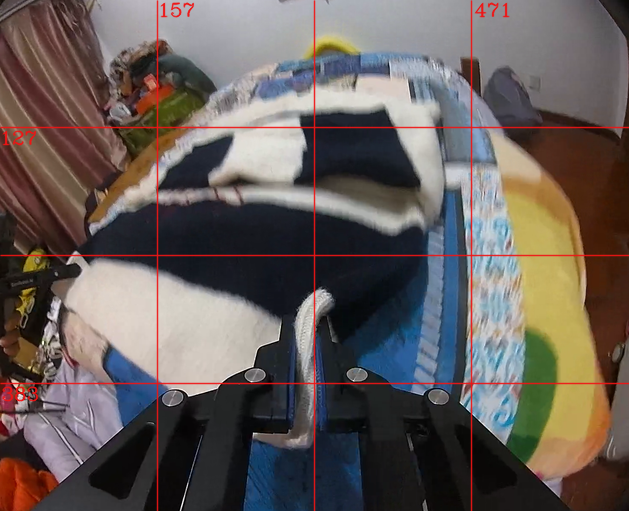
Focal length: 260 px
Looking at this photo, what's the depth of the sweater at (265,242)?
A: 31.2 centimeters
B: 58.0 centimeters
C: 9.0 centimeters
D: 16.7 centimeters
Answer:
D
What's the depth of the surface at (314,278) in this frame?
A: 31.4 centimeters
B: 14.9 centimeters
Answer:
B
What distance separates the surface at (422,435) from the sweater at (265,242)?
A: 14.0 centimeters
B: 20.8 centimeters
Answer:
A
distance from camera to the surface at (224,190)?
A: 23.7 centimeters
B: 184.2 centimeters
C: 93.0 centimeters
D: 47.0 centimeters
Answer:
A
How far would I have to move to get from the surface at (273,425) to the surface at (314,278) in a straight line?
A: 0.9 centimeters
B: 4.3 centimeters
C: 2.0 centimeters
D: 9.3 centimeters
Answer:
D
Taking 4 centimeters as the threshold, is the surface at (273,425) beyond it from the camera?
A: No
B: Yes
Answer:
B
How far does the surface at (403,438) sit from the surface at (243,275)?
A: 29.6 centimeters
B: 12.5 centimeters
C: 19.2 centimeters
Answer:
B
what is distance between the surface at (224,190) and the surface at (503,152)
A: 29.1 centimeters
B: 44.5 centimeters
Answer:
A
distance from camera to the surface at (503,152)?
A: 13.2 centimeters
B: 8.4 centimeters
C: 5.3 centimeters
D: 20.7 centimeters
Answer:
D
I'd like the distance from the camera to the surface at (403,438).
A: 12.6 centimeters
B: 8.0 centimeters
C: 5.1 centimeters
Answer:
C
